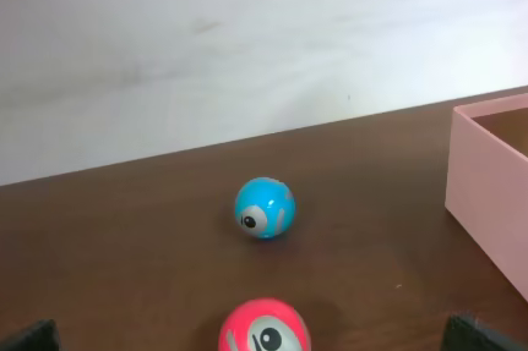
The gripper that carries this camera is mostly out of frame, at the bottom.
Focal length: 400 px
Prompt: Report the distance the red-and-grey ball @ (264, 349) lies ahead of the fingertips along the gripper's heading. No need to be exact. Write numbers in words.
Response: Ninety-four millimetres

Prompt: From the hand camera, give the red-and-grey ball @ (264, 349)'s vertical offset from the gripper centerline. No need to be exact. Write numbers in words.
Response: One hundred five millimetres down

Prompt: how far till the fingertips are even with the blue ball @ (264, 198)
No need to be exact. Write numbers in words.
Response: Two hundred sixty-one millimetres

Prompt: lateral offset of the blue ball @ (264, 198) from the end effector's fingertips. No need to be exact. Write numbers in words.
Response: Seven millimetres to the right

